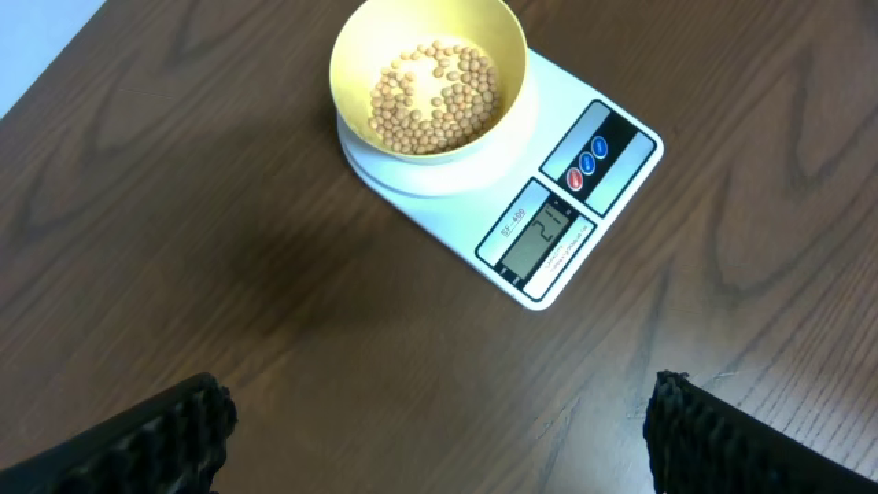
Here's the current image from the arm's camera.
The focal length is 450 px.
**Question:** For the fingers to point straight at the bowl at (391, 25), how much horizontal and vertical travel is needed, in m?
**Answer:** Left by 0.033 m, up by 0.075 m.

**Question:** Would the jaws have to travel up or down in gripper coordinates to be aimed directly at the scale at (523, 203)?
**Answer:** Down.

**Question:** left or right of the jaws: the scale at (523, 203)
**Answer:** Right.

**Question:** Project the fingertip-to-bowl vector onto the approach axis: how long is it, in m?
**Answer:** 0.256 m.

